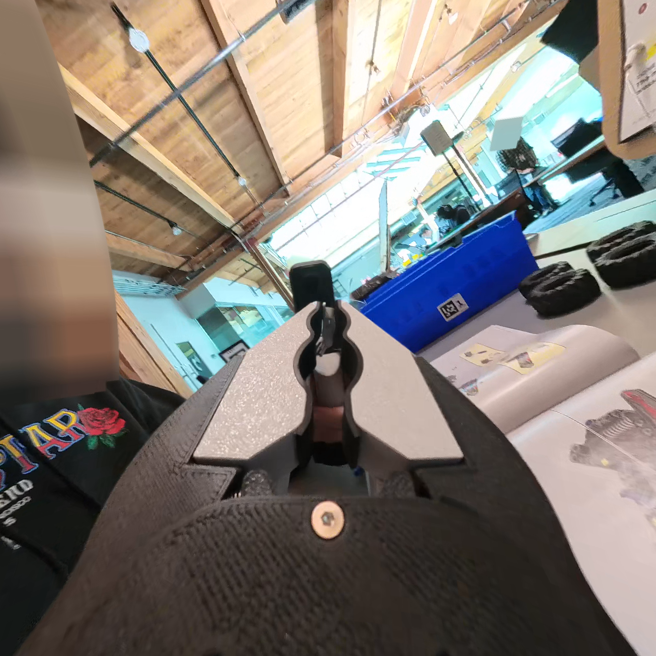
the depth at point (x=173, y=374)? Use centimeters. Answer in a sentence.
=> The depth of point (x=173, y=374) is 90.4cm.
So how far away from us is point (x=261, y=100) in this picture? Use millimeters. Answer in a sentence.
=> The estimated depth of point (x=261, y=100) from the camera is 3321mm.
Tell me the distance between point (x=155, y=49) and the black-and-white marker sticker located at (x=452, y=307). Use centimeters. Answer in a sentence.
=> The straight-line distance between point (x=155, y=49) and the black-and-white marker sticker located at (x=452, y=307) is 331.8cm.
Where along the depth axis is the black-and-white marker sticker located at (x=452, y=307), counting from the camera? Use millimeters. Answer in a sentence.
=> The distance from the camera to the black-and-white marker sticker located at (x=452, y=307) is 440mm.
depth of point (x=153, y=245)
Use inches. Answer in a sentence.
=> Point (x=153, y=245) is at a depth of 174.1in.
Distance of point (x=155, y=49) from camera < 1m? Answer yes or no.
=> No.
